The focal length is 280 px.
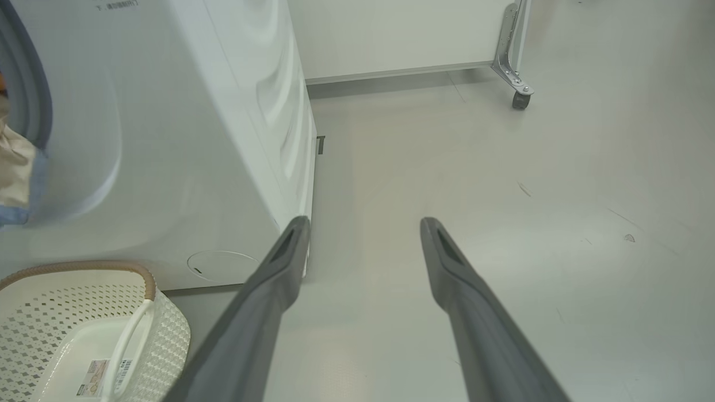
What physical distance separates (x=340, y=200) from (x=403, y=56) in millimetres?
491

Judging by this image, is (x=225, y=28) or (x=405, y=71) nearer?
(x=225, y=28)

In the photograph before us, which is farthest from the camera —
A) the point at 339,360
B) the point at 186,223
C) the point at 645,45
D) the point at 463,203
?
the point at 645,45

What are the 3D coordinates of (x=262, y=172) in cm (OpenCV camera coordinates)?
(-10.6, -3.1, 31.3)

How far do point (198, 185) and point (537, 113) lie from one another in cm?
82.1

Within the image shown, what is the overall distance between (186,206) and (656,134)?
0.986 meters

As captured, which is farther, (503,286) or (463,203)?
(463,203)

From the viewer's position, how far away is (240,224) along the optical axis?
344mm

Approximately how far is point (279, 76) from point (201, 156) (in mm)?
227

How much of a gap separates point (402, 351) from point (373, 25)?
756 mm

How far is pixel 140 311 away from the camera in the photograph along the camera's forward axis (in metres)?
0.310

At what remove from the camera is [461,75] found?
3.069 feet

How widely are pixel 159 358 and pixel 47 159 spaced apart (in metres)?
0.255

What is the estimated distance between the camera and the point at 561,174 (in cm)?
60.0

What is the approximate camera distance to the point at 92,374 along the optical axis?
0.396 meters

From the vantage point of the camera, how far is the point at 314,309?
0.449 meters

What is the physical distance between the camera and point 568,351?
0.382m

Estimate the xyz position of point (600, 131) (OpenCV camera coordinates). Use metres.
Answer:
(0.592, -0.170, 0.683)

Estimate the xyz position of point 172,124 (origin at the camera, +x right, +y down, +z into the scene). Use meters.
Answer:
(-0.158, -0.065, 0.237)

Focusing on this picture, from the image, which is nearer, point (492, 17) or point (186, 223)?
point (186, 223)

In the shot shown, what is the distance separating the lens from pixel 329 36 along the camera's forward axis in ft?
2.451

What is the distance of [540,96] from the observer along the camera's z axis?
80.6 cm

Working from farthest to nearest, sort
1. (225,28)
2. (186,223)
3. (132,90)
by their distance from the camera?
(186,223) > (225,28) > (132,90)
